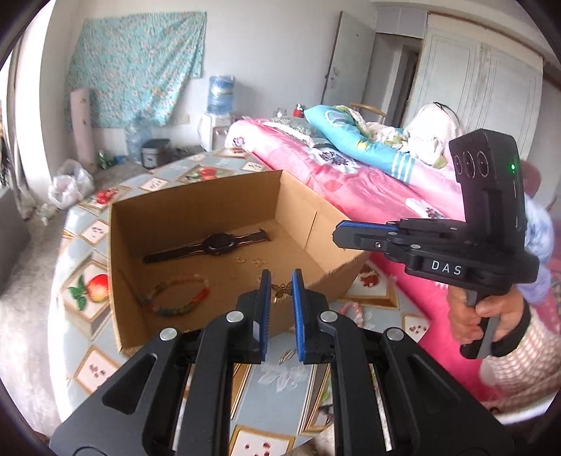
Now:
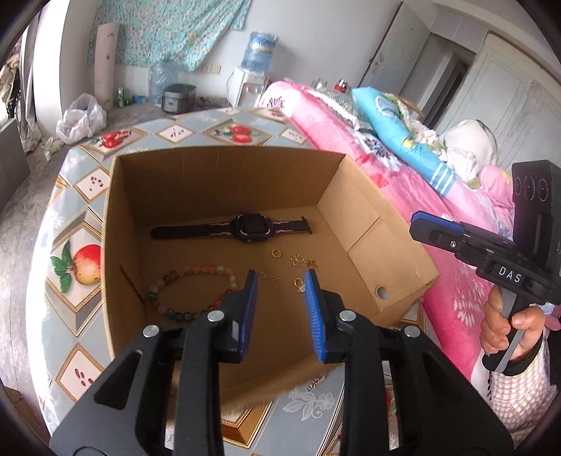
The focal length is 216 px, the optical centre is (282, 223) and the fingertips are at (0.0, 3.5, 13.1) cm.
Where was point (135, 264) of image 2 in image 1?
[133, 282]
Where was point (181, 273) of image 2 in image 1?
[168, 283]
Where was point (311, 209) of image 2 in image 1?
[270, 222]
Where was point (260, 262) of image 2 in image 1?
[227, 268]
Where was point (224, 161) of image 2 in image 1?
[193, 196]
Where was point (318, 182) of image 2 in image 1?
[270, 198]
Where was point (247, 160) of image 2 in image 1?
[210, 191]
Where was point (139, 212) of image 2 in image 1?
[132, 245]
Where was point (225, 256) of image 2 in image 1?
[200, 267]
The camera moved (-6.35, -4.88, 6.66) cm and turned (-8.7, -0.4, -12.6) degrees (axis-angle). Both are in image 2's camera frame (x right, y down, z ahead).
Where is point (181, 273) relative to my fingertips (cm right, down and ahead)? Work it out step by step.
In image 1: (168, 283)
Lens distortion: noticeable, but triangulation still works here
With the camera's turn undone = (168, 283) rotated by (8.7, 0.4, 12.6) degrees = (166, 224)
Parallax in y = 224 − 273 = -49 px
Pixels from centre = 224 − 223 = 1 px
Depth = (focal length × move down − pixels from centre × move ahead) / parallax = (216 × (-4.88) − 1 × 6.66) / (-49) = (-1054.08 − 6.66) / (-49) = -1060.74 / (-49) = 21.6 cm
Right of the camera ≈ -11.1 cm
Down from the camera ≈ 5.6 cm
Offset = (right, down, depth) − fingertips = (-11.1, 5.6, 21.6) − (0.0, 3.5, 13.1) = (-11.1, 2.1, 8.5) cm
Would the fingertips close on that exact spot? no
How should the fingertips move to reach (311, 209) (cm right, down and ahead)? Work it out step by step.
In image 1: (270, 222)
Lens distortion: small
With the camera's turn undone = (270, 222) rotated by (8.7, 0.4, 12.6) degrees = (275, 187)
Parallax in x = 275 − 311 = -36 px
Pixels from centre = 275 − 282 = -7 px
Depth = (focal length × move right − pixels from centre × move ahead) / parallax = (216 × (-6.35) − (-7) × 6.66) / (-36) = (-1371.6 − (-46.62)) / (-36) = -1324.98 / (-36) = 36.8 cm
Right of the camera ≈ 5.1 cm
Down from the camera ≈ -2.4 cm
Offset = (right, down, depth) − fingertips = (5.1, -2.4, 36.8) − (0.0, 3.5, 13.1) = (5.1, -5.9, 23.7) cm
Would the fingertips close on that exact spot? no
